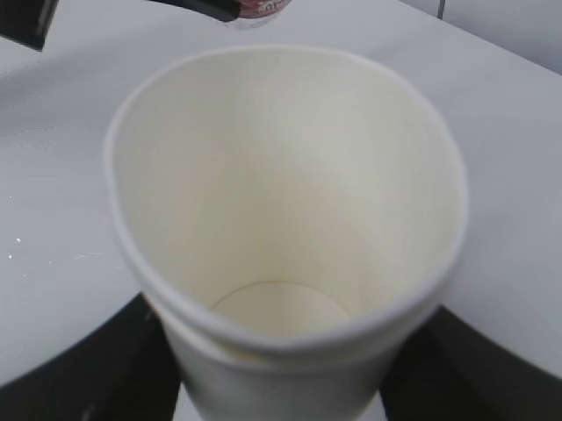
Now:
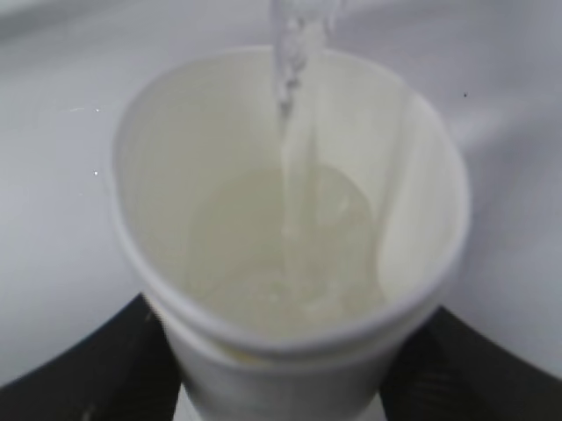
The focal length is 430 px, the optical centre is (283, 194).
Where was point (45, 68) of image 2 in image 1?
out of view
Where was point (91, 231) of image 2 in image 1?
[4, 311]
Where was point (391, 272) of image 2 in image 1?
moved
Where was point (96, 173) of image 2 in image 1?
[7, 256]
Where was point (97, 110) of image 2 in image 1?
[8, 195]
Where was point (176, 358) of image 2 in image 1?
on the gripper
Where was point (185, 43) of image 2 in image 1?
[94, 128]
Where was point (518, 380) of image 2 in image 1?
on the gripper
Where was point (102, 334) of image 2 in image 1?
on the gripper
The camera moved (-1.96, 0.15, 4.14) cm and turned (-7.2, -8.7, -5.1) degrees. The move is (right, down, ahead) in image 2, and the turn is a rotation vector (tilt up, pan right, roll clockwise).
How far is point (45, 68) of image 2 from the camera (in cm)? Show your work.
In image 1: out of view, so can't triangulate
Depth by eye ≈ 32.4 cm
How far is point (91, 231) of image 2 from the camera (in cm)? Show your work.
In image 1: (4, 311)
Lens distortion: small
Corrected for the turn = (4, 311) rotated by (7.2, 8.7, 5.1) degrees = (88, 228)
Parallax in x = 88 − 91 = -3 px, too small to triangulate
Depth by eye ≈ 22.6 cm
